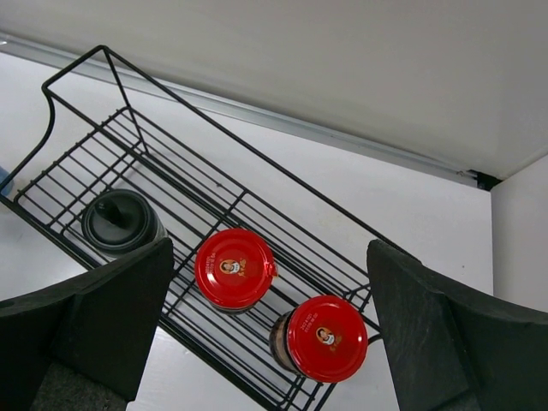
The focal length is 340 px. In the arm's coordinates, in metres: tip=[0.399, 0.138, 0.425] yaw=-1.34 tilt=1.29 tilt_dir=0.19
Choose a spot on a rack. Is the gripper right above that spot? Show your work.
Rack: at (204, 201)
Where the gripper would land: (253, 293)
Offset right in the picture ≈ -0.079 m
Offset up in the picture ≈ 0.189 m
Picture right, in the arm's axes = (cos(yaw), sin(yaw)) = (cos(-1.34), sin(-1.34)) = (0.229, -0.973)
Picture up, in the arm's axes = (-sin(yaw), cos(yaw)) = (0.973, 0.229)
Move = offset right × picture right + offset up × picture up = -0.079 × (0.229, -0.973) + 0.189 × (0.973, 0.229) = (0.166, 0.120) m
Goal = tip + move = (0.399, 0.138) + (0.166, 0.120) = (0.565, 0.258) m
Distance to move = √(0.166² + 0.120²) = 0.205 m
Lined up (within 0.02 m)? 0.205 ≥ 0.02, so no
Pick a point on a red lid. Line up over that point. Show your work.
Red lid: at (235, 269)
Where the gripper would land: (253, 293)
Offset right in the picture ≈ -0.016 m
Offset up in the picture ≈ 0.019 m
Picture right, in the arm's axes = (cos(yaw), sin(yaw)) = (cos(-1.34), sin(-1.34)) = (0.229, -0.973)
Picture up, in the arm's axes = (-sin(yaw), cos(yaw)) = (0.973, 0.229)
Move = offset right × picture right + offset up × picture up = -0.016 × (0.229, -0.973) + 0.019 × (0.973, 0.229) = (0.015, 0.020) m
Goal = tip + move = (0.399, 0.138) + (0.015, 0.020) = (0.414, 0.158) m
Distance to move = √(0.015² + 0.020²) = 0.025 m
Lined up to begin with (within 0.02 m)? 0.025 ≥ 0.02, so no
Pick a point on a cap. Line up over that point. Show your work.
Cap: at (118, 220)
Where the gripper would land: (253, 293)
Offset right in the picture ≈ -0.123 m
Offset up in the picture ≈ 0.064 m
Picture right, in the arm's axes = (cos(yaw), sin(yaw)) = (cos(-1.34), sin(-1.34)) = (0.229, -0.973)
Picture up, in the arm's axes = (-sin(yaw), cos(yaw)) = (0.973, 0.229)
Move = offset right × picture right + offset up × picture up = -0.123 × (0.229, -0.973) + 0.064 × (0.973, 0.229) = (0.034, 0.134) m
Goal = tip + move = (0.399, 0.138) + (0.034, 0.134) = (0.433, 0.272) m
Distance to move = √(0.034² + 0.134²) = 0.138 m
Lined up to begin with (within 0.02 m)? 0.138 ≥ 0.02, so no
